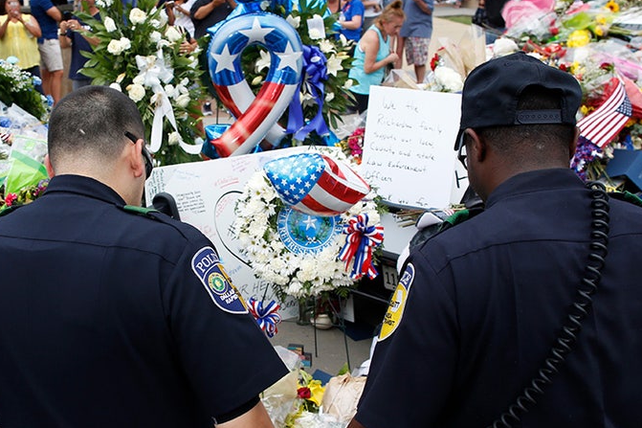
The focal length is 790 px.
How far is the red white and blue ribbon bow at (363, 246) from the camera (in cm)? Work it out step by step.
Opposite edges: (366, 213), (355, 280)
True size ≈ 33.7 cm
Size in pixels = √((366 - 355)² + (280 - 213)²) = 68 px
Depth = focal length × true size / size in pixels = 790 × 33.7 / 68 = 391.5 cm
